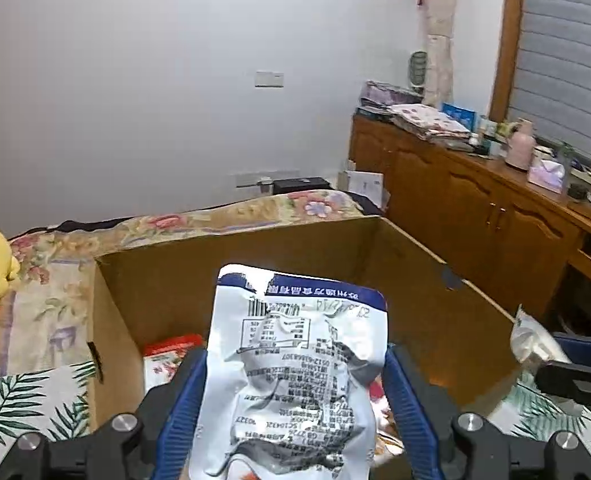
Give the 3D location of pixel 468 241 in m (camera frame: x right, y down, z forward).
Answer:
(0.801, -0.003, 1.482)

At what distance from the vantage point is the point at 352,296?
12.9 cm

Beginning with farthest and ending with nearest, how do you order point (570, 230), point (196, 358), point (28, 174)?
point (28, 174)
point (570, 230)
point (196, 358)

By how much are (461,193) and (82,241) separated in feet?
5.115

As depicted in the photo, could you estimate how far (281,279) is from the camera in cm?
12.9

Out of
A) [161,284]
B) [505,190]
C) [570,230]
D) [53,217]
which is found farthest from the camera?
[53,217]

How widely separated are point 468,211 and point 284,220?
2.841 feet

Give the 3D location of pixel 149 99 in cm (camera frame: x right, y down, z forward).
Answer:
(-74.5, -73.1, 157.8)

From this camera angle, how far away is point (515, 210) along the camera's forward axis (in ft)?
4.024

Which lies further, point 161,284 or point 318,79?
point 318,79

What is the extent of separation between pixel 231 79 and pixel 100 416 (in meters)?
1.864

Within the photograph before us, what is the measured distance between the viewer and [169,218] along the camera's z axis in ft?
3.860

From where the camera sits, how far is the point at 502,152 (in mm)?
1501

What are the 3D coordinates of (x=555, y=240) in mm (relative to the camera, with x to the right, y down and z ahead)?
(992, -17, 1066)

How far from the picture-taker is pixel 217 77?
1.688 meters

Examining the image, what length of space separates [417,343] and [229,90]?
1.753m

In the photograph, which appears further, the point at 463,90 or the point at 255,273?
the point at 463,90

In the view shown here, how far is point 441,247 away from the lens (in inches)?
65.16

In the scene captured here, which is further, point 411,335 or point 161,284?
point 411,335

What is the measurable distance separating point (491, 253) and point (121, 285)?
58.65 inches

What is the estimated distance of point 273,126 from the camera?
1.976m

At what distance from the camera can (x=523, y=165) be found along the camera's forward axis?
135.1cm

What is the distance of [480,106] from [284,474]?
208.1 centimetres
